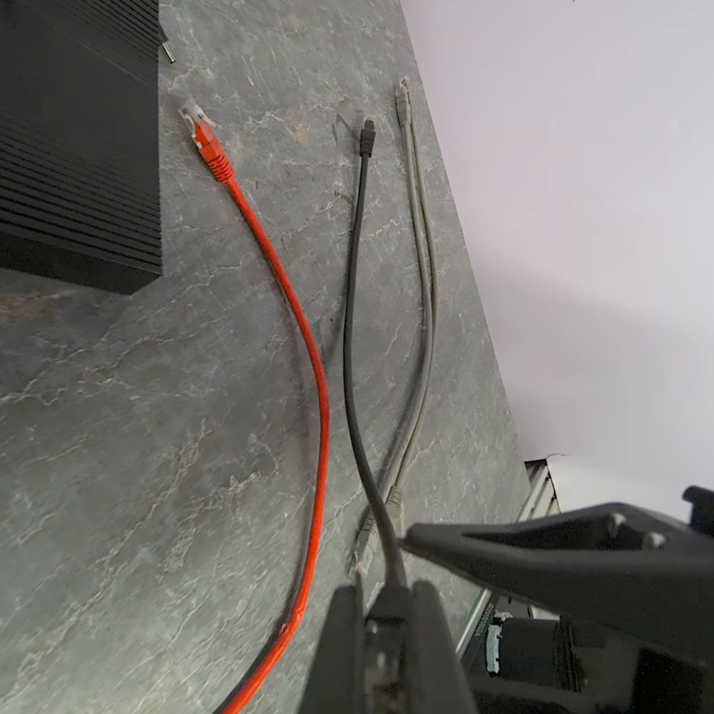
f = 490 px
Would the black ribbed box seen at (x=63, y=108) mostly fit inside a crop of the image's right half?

No.

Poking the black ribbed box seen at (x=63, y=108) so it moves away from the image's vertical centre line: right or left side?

Right.

